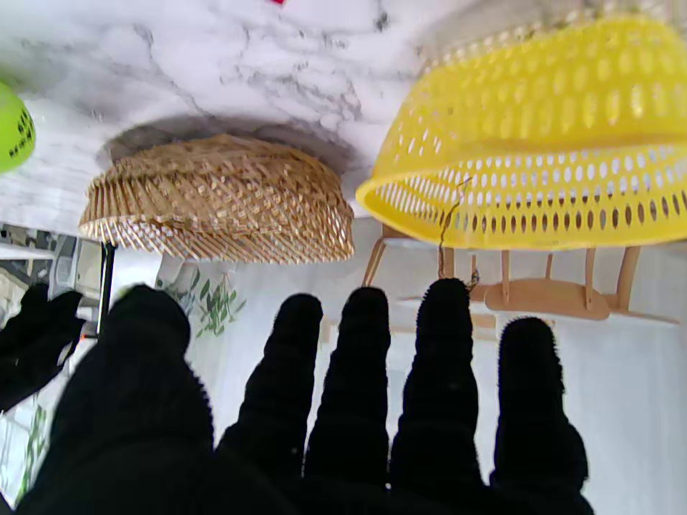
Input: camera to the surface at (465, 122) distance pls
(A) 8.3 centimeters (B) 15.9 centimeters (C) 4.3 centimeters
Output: (B) 15.9 centimeters
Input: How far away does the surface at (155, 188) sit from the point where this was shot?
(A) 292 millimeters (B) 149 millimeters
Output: (A) 292 millimeters
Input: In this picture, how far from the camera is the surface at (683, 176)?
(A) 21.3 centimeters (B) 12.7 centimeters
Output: (A) 21.3 centimeters
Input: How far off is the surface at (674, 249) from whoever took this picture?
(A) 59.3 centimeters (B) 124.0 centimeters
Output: (A) 59.3 centimeters
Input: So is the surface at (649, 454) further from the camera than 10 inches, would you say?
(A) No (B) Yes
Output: (B) Yes
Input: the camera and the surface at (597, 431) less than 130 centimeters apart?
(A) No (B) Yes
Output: (B) Yes
